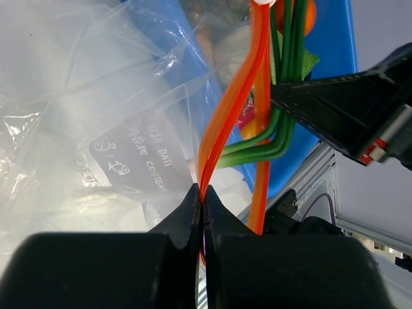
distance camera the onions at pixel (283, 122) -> Approx. 20.9 cm.
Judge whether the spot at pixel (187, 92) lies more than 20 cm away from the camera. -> Yes.
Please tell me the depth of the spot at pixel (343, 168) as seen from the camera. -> Approx. 73.0 cm.
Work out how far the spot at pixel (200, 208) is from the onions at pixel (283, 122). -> Approx. 13.1 cm.
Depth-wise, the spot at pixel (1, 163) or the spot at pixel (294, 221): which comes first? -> The spot at pixel (1, 163).
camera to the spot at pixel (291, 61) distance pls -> Approx. 20.4 cm.
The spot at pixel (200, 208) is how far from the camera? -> Approx. 10.8 cm.
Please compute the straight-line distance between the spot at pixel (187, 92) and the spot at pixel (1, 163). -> Approx. 21.7 cm.
